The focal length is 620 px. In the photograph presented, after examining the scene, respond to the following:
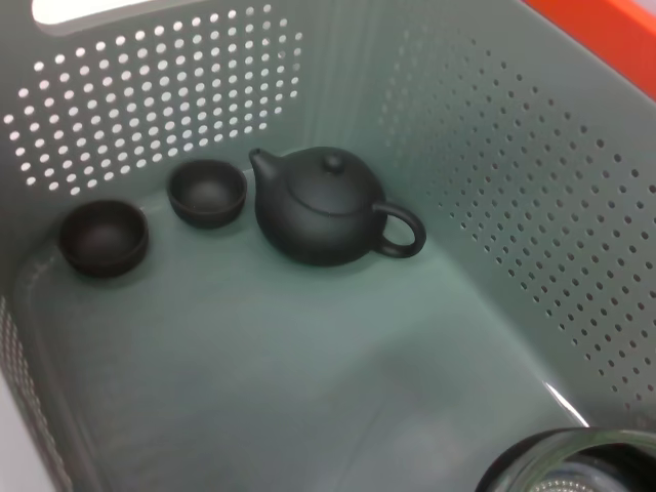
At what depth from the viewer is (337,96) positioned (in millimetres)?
422

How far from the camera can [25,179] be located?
333 millimetres

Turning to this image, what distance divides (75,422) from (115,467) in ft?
0.10

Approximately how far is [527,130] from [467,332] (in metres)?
0.13

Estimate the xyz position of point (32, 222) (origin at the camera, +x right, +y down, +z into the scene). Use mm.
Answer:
(-170, -15, 353)

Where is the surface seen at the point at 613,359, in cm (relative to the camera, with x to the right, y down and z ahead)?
(14.9, 5.8, 33.4)

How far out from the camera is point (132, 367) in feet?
1.11

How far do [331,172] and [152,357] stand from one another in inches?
5.93

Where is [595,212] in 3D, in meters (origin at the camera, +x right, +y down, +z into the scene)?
(0.128, -0.019, 0.308)

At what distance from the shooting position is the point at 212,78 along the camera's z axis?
36.4 centimetres

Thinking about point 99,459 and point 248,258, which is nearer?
point 99,459

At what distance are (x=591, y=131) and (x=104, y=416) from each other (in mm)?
278

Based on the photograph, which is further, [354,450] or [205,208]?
[205,208]

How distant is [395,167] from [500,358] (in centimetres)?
14.3

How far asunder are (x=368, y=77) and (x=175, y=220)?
15.5 cm

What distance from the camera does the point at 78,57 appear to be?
1.001 ft

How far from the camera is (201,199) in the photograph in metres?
0.39

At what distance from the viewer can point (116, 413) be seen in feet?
1.06

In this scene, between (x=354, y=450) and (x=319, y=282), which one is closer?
(x=354, y=450)

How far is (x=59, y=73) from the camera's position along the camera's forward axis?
11.96 inches

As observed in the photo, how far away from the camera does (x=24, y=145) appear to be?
317 millimetres
